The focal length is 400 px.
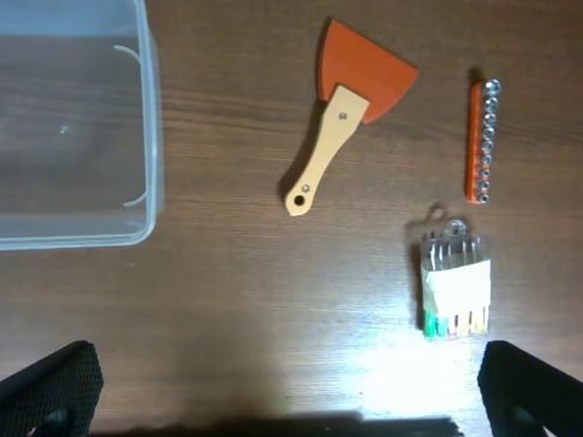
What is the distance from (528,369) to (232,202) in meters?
0.331

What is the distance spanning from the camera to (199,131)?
1.231 feet

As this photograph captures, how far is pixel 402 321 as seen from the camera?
0.428 metres

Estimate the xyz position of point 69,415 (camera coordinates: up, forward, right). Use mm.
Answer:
(-43, 83, -48)

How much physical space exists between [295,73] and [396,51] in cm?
10.3

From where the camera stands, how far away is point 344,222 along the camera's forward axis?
0.405m

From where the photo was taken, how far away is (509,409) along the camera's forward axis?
8.3cm

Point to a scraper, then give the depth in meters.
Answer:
(343, 121), 0.375 meters

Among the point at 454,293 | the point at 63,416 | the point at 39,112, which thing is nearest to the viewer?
the point at 63,416

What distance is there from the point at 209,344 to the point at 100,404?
0.128 meters

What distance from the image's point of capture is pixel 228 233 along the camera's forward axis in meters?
0.392

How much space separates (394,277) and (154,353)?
10.25 inches

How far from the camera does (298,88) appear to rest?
381 mm

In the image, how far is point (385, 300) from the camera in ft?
1.385

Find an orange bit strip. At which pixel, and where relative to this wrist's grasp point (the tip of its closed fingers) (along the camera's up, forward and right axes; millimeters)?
[482, 138], offset (114, 301, 193)

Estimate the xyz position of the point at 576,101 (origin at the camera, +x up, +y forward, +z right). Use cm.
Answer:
(12.4, 41.9, 30.2)

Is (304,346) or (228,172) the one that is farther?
(304,346)

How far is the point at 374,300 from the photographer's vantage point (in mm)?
421

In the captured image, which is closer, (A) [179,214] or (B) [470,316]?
(A) [179,214]

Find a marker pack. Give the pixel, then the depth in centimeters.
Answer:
(458, 285), 39.9 centimeters
